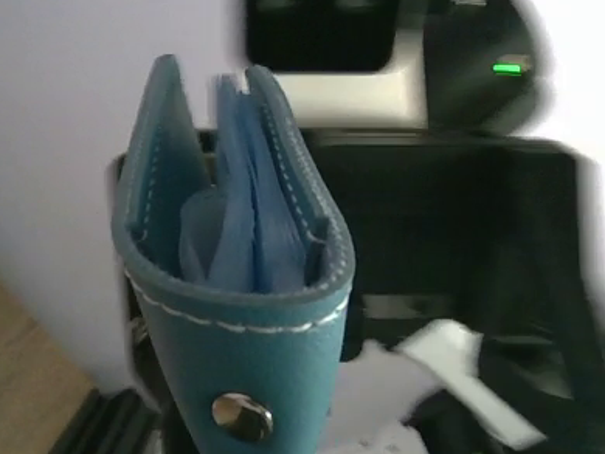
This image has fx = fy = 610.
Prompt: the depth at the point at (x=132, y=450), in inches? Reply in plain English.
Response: From the lens, the point at (x=132, y=450) is about 27.5 inches away.

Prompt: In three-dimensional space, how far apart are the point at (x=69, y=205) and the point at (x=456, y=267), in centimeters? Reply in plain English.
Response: The distance from the point at (x=69, y=205) to the point at (x=456, y=267) is 62.7 centimeters.

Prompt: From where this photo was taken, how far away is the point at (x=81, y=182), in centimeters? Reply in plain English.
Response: The point at (x=81, y=182) is at a depth of 71.3 centimeters.

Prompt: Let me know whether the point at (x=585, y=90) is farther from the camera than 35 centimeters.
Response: Yes

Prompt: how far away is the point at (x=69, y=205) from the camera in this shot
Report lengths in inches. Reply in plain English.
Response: The range from the camera to the point at (x=69, y=205) is 28.3 inches.

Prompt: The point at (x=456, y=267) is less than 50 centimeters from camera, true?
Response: Yes

